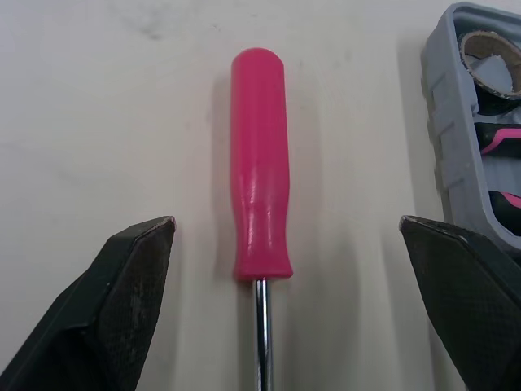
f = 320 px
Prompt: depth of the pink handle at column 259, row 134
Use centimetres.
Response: Around 10.8 cm.

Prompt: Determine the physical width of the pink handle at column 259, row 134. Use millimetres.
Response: Looks like 19 mm.

